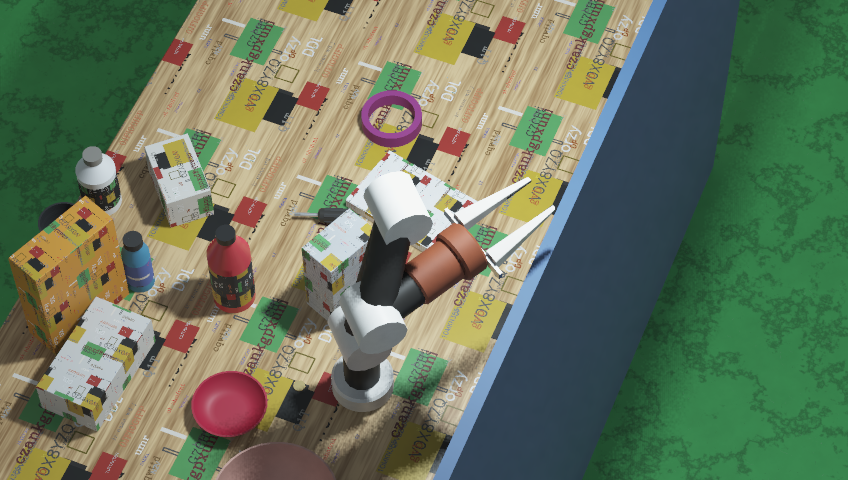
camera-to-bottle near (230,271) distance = 3.46 m.
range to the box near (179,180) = 3.61 m.
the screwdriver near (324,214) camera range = 3.63 m.
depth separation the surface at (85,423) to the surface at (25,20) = 1.62 m.
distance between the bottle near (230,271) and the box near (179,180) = 0.23 m.
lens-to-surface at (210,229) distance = 3.64 m.
